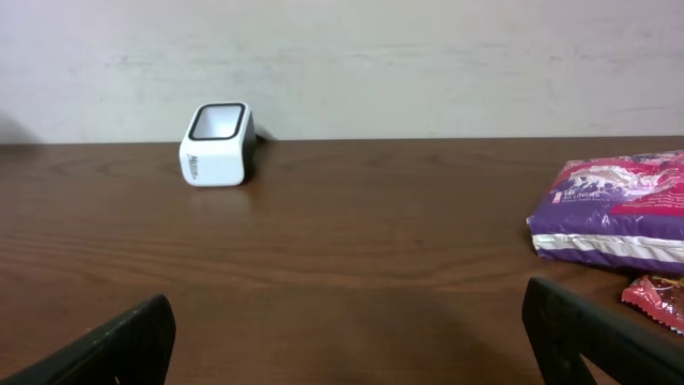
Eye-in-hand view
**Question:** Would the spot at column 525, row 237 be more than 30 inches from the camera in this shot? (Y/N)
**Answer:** N

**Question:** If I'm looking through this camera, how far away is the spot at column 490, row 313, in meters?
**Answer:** Depth: 0.292 meters.

